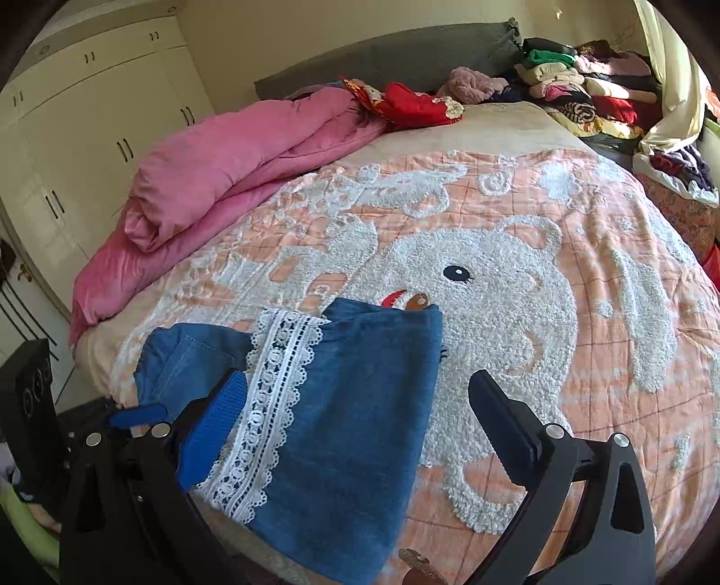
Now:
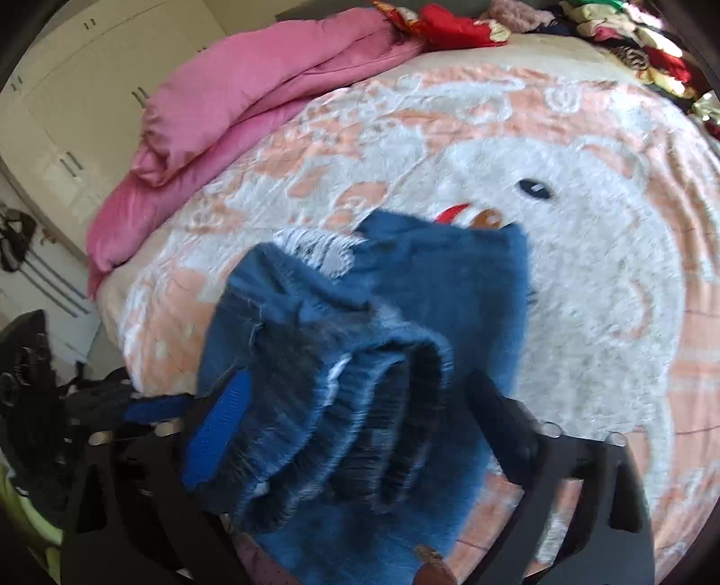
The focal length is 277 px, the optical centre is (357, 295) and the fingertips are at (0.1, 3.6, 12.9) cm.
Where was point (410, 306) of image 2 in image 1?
[360, 365]
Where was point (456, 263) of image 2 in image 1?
[391, 335]
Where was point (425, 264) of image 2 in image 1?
[370, 336]
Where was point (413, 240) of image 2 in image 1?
[363, 320]
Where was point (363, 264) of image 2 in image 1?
[330, 337]
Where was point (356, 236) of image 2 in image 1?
[325, 316]
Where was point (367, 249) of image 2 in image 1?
[333, 327]
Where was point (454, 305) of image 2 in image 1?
[388, 363]
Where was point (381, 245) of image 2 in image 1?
[342, 324]
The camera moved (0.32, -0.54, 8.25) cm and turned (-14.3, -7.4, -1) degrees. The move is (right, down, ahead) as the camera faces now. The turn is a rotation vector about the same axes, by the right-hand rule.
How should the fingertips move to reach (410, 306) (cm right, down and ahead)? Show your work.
In image 1: (360, 365)
Lens distortion: too large to triangulate
Depth ≈ 15.0 cm
Right of the camera = (x − centre x) × depth / focal length = (410 − 357) × 15.0 / 277 = 2.9 cm
Down from the camera = (y − centre y) × depth / focal length = (306 − 295) × 15.0 / 277 = 0.6 cm
From the fingertips = (right, down, depth) − fingertips = (2.9, 0.6, 15.0) − (0.1, 3.6, 12.9) = (2.8, -3.0, 2.1) cm
Would closing now pinch that exact spot? no
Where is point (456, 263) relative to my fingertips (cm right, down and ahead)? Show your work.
In image 1: (391, 335)
Lens distortion: too large to triangulate
Depth ≈ 14.9 cm
Right of the camera ≈ 5.6 cm
Down from the camera ≈ -1.8 cm
From the fingertips = (right, down, depth) − fingertips = (5.6, -1.8, 14.9) − (0.1, 3.6, 12.9) = (5.5, -5.4, 2.0) cm
Would closing now pinch that exact spot? no
